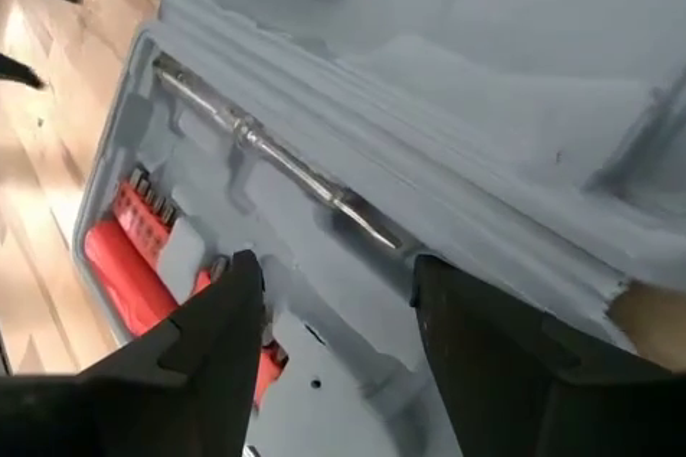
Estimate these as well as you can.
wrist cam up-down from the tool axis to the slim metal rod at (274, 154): up: 0.7 inches
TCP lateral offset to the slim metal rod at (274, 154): left: 0.7 inches
